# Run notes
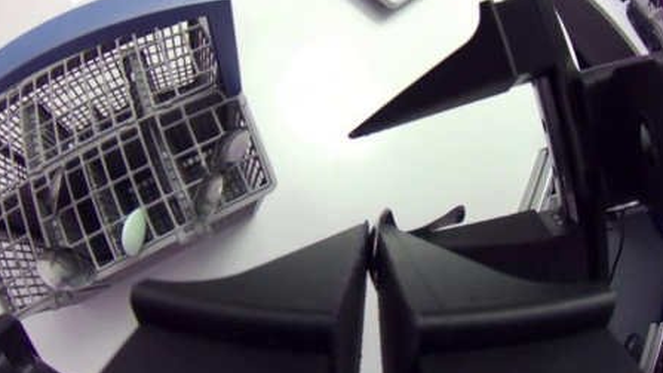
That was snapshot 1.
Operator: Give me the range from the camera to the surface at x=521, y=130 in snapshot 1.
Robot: 42.8 centimetres
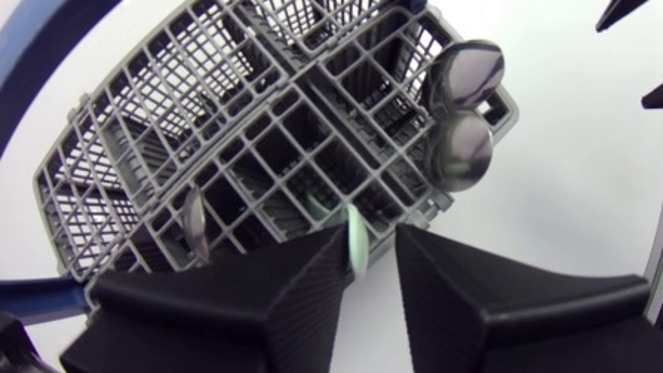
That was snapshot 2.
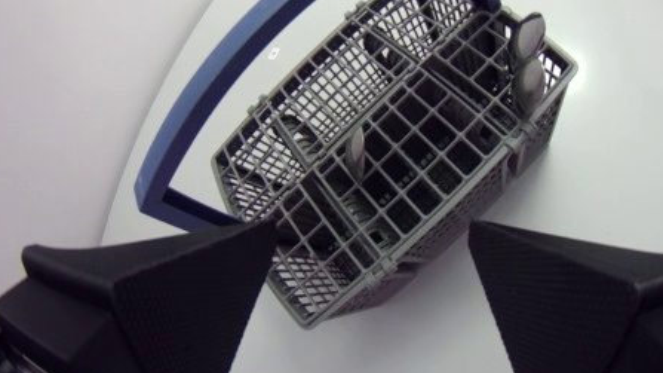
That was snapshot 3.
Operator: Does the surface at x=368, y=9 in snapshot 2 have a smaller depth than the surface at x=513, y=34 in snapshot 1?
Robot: Nope
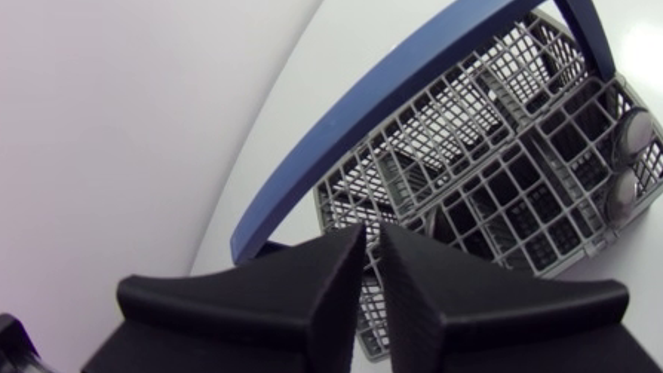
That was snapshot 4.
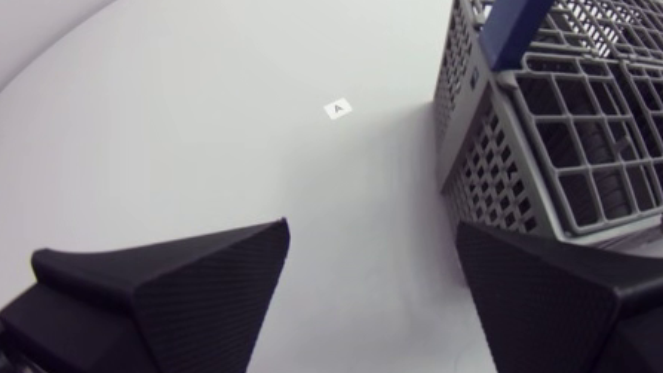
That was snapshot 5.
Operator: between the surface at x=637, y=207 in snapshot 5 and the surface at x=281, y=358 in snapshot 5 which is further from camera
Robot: The surface at x=281, y=358 in snapshot 5
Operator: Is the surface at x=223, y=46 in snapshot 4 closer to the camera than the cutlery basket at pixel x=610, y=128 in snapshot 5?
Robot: Nope
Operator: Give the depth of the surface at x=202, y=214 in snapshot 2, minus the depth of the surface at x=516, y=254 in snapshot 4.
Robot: -4.3 centimetres
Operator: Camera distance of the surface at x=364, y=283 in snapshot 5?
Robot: 19.5 centimetres
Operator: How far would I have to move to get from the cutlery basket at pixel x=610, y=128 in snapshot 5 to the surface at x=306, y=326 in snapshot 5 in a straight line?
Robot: 18.3 centimetres
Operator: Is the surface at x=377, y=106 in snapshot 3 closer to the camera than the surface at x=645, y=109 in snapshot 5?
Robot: Nope
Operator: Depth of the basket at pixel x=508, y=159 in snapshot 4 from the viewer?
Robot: 16.4 centimetres
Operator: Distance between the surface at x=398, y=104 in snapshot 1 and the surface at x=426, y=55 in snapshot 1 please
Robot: 32.5 centimetres
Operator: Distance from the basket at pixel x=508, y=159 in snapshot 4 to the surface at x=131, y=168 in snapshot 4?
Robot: 63.9 centimetres
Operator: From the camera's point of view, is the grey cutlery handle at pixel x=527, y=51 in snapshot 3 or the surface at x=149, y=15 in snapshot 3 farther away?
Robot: The surface at x=149, y=15 in snapshot 3
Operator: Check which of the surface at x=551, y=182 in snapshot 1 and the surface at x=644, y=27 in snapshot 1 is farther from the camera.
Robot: The surface at x=644, y=27 in snapshot 1
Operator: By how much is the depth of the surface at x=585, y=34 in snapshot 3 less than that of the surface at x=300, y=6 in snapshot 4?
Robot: 35.3 centimetres
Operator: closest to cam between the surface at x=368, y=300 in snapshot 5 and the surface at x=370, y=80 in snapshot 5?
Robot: The surface at x=368, y=300 in snapshot 5
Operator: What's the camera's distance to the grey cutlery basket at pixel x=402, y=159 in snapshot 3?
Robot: 17.9 centimetres
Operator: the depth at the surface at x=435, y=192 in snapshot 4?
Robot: 19.1 centimetres
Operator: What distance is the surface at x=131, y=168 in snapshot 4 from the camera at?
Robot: 57.5 centimetres
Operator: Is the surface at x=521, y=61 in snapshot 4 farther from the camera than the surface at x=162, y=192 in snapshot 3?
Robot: Yep
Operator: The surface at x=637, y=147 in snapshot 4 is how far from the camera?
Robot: 10.4 centimetres
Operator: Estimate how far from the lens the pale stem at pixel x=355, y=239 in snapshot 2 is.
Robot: 10.5 centimetres
